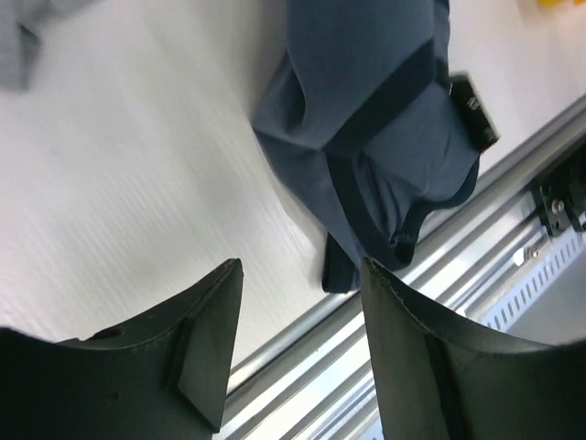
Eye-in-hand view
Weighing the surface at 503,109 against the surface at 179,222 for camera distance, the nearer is the surface at 179,222.
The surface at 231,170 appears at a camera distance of 0.225 m.
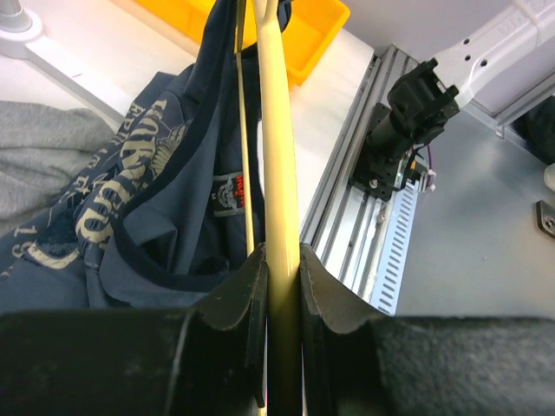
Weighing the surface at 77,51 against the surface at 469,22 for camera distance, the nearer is the surface at 77,51.
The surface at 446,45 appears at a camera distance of 0.691 m.
